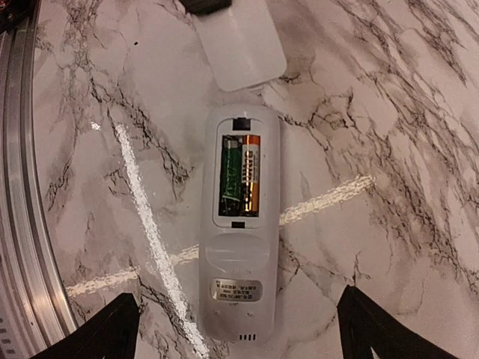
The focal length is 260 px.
If a horizontal line sweeps down the photo from its top edge, which would it touch first, the dark rectangle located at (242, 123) or the green battery located at (230, 185)?
=> the dark rectangle
Measuring distance in pixels from the image's bottom edge, which of the dark rectangle or the green battery located at (230, 185) is closer?
=> the green battery
